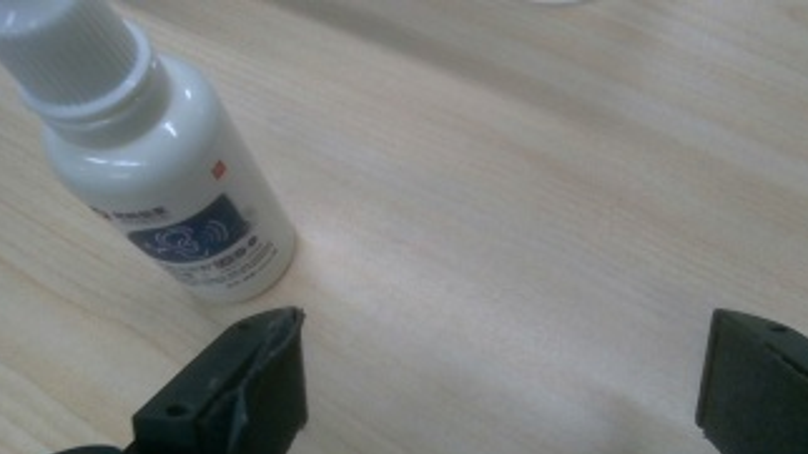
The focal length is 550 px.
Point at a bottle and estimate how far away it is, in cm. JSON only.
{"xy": [156, 161], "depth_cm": 8.8}
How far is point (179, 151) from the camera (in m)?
0.089
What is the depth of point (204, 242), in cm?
10.7
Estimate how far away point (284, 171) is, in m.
0.147
